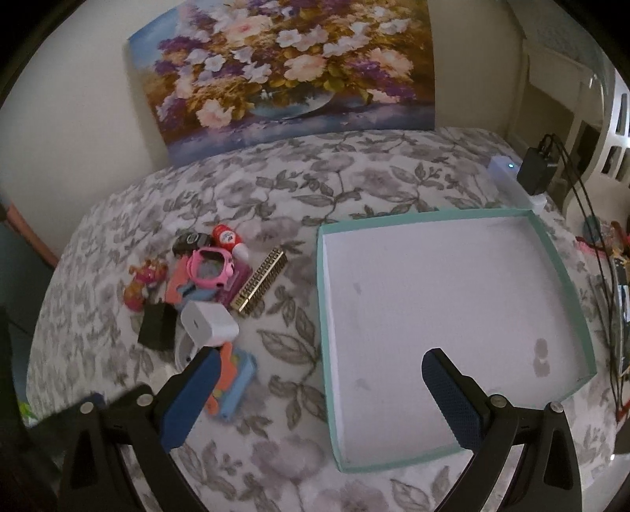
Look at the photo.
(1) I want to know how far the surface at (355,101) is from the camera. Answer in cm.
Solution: Looks like 36.0 cm.
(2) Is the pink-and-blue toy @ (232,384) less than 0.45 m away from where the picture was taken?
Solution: Yes.
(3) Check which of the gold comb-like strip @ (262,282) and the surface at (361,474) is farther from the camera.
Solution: I'd go with the gold comb-like strip @ (262,282).
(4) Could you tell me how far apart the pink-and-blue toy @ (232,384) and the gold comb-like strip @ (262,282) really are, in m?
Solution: Approximately 0.105 m.
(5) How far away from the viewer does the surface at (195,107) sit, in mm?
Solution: It's roughly 359 mm from the lens.
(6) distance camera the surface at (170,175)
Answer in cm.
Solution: 45.7 cm or so.
